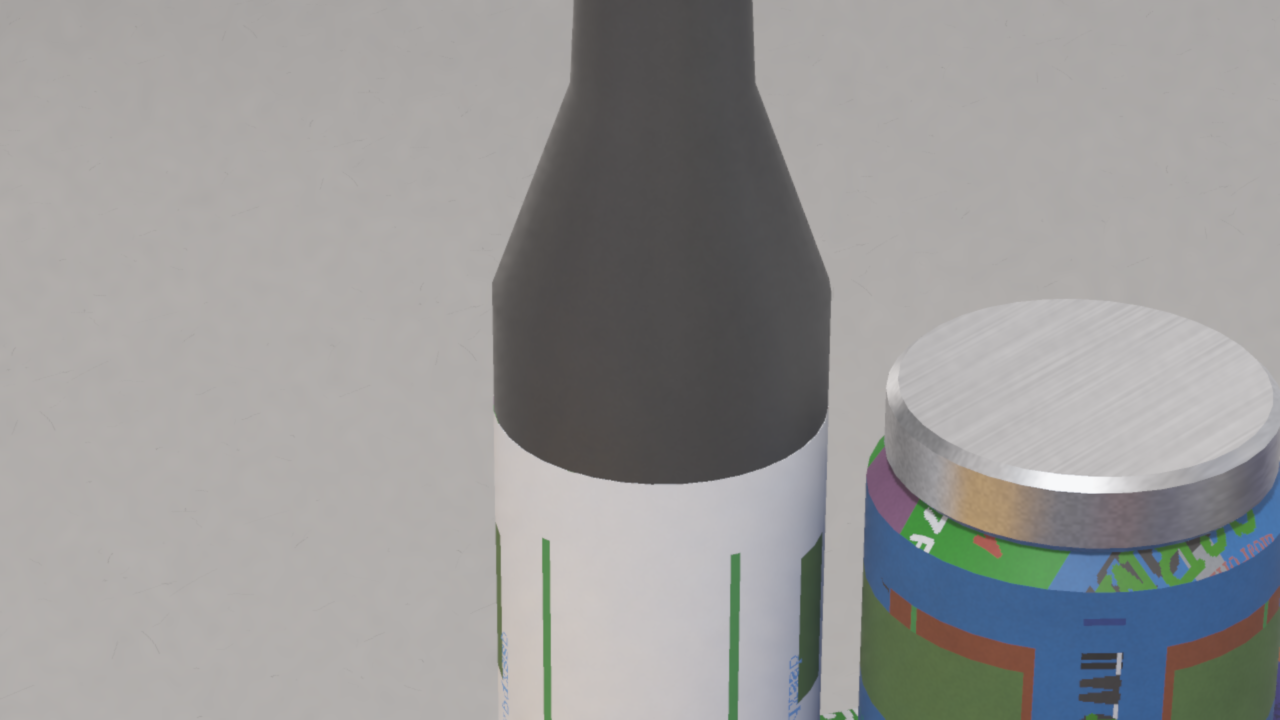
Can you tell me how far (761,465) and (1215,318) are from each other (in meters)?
2.188

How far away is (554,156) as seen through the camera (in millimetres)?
684

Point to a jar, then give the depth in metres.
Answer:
(1073, 522), 0.683 metres

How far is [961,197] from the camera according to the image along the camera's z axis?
3.019 metres

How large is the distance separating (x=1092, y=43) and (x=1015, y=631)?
8.598 ft

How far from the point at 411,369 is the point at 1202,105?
75.3cm

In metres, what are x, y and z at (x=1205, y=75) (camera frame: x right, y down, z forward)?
(0.457, -0.230, 3.220)

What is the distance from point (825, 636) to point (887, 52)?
0.902 meters

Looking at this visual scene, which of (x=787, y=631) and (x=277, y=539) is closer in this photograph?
(x=787, y=631)

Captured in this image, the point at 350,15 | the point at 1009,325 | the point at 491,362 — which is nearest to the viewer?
the point at 1009,325

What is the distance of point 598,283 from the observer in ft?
2.221

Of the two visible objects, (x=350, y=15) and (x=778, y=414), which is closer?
(x=778, y=414)

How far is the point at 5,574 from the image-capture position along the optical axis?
99.62 inches

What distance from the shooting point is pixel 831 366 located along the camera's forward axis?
278.0 centimetres

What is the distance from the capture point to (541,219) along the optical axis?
2.248 ft

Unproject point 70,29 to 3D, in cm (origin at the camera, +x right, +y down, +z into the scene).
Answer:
(-47.1, -27.4, 329.7)

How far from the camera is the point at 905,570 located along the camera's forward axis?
704mm

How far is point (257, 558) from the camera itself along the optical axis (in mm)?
2549
